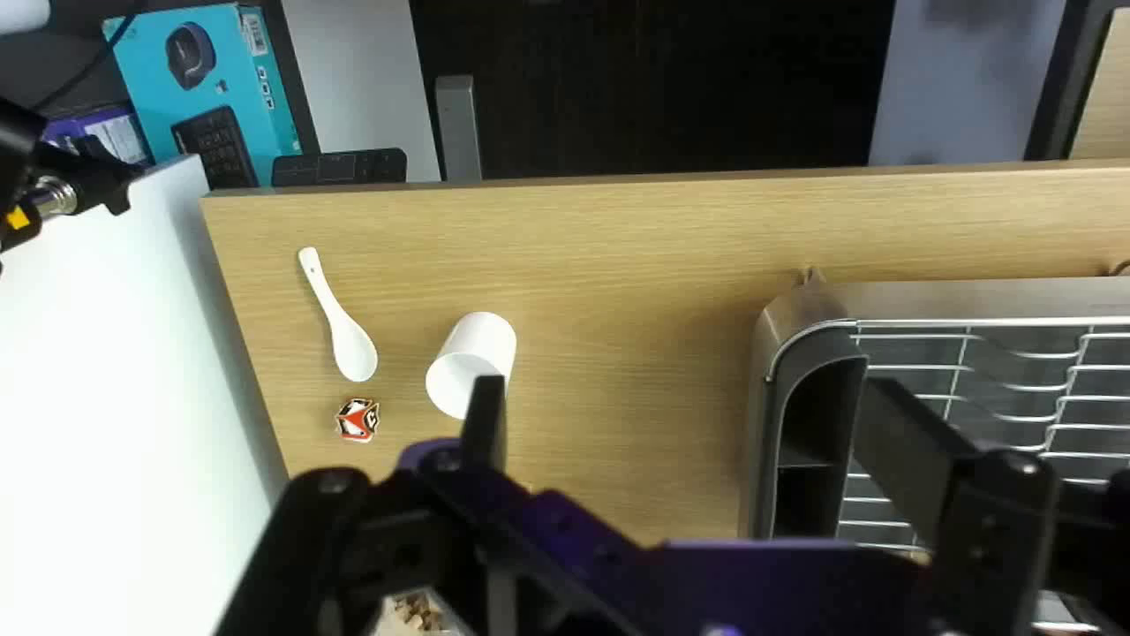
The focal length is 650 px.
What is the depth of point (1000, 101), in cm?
82.6
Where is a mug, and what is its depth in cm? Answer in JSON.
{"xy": [490, 339], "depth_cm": 58.6}
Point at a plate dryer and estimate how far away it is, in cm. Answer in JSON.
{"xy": [808, 301], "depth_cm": 50.6}
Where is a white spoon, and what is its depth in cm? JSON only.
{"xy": [340, 321], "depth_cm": 63.6}
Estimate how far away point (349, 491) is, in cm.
10.5
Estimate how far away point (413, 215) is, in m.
0.583
